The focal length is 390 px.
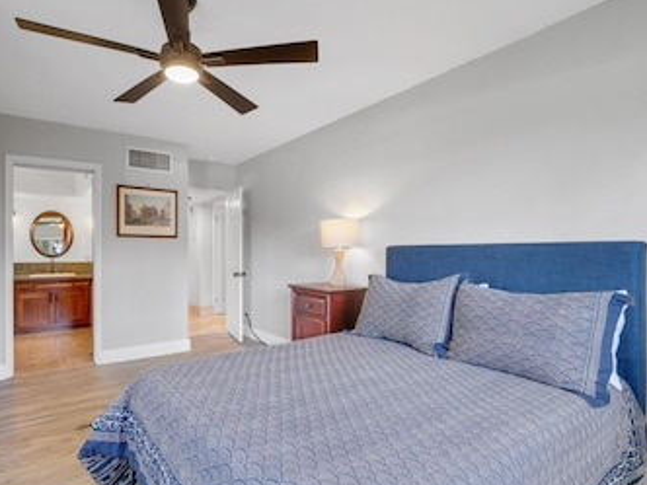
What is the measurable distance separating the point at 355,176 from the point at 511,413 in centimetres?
262

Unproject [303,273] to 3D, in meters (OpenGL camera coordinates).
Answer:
(-0.32, -0.36, -4.42)

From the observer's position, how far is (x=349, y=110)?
12.3 feet

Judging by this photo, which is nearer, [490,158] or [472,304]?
[472,304]

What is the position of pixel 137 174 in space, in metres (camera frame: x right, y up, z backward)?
(-2.17, 0.76, -4.17)

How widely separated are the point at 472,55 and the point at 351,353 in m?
2.16

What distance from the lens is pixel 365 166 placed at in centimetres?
369

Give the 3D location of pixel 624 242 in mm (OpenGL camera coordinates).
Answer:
(1485, -9, -2235)

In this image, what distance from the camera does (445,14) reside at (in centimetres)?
236

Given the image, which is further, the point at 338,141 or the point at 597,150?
the point at 338,141

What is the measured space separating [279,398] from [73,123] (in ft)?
12.2

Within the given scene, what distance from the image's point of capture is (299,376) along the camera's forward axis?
1837 mm

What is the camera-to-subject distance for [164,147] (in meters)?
4.37

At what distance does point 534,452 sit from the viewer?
4.38 feet

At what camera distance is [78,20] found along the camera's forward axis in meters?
2.11

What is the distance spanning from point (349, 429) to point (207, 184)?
465cm

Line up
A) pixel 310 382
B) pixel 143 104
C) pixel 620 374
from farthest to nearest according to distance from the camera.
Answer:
pixel 143 104 > pixel 620 374 > pixel 310 382

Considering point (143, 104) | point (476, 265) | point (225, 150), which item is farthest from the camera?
point (225, 150)

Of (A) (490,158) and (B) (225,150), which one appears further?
(B) (225,150)

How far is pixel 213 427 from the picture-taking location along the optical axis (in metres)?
1.27

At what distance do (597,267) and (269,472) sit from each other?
2057 millimetres

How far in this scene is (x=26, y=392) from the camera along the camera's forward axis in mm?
3024

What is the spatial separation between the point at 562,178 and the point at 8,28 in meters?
3.40
